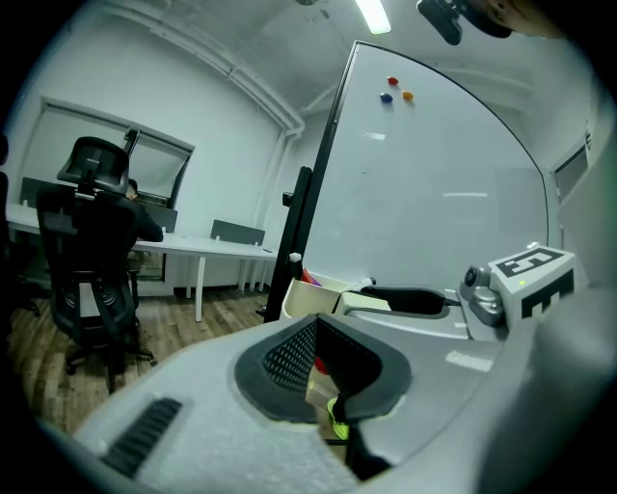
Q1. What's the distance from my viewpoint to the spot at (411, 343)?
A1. 0.3 ft

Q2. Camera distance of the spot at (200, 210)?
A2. 4.9 ft

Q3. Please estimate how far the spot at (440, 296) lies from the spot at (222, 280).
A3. 7.6 ft

